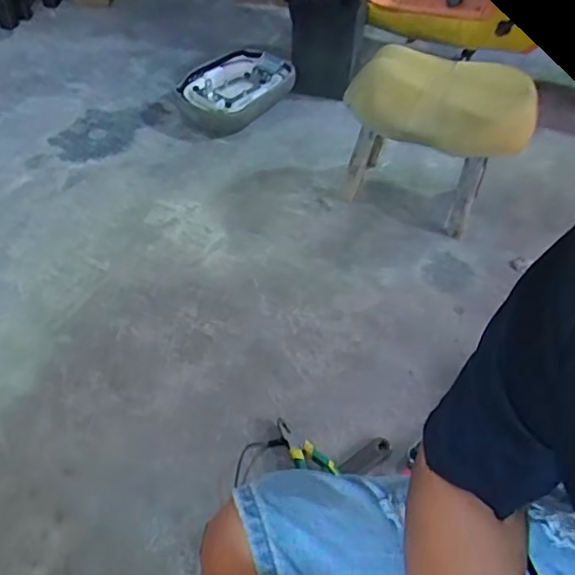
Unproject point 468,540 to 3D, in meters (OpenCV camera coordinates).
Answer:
(0.136, 0.190, 0.430)

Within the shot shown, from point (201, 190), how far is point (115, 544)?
909mm

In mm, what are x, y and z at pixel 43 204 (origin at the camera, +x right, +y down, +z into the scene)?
(-649, -221, 1519)

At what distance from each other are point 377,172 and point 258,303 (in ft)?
1.925

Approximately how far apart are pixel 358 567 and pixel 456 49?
5.791 ft

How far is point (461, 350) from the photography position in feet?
3.651

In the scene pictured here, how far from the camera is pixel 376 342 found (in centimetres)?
114.2

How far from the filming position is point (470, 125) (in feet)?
3.800

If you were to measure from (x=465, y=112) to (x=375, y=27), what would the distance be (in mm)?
883

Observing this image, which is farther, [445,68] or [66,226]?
[66,226]

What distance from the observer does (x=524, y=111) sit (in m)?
1.194

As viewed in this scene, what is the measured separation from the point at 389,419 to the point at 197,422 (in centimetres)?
34.2

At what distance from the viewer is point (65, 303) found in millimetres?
1228

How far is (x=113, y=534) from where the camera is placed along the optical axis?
887 mm

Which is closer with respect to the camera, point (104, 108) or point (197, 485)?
point (197, 485)

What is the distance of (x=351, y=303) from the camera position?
1217 mm

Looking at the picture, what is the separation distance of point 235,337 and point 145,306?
0.226 meters

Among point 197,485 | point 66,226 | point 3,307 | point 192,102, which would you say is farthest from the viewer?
point 192,102

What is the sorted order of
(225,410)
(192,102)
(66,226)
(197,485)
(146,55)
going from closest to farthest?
(197,485) → (225,410) → (66,226) → (192,102) → (146,55)

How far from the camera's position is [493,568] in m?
0.422

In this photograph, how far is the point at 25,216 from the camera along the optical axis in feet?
4.850

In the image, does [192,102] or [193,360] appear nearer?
[193,360]

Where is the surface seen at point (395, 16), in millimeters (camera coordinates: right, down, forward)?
(358, -896, 1889)
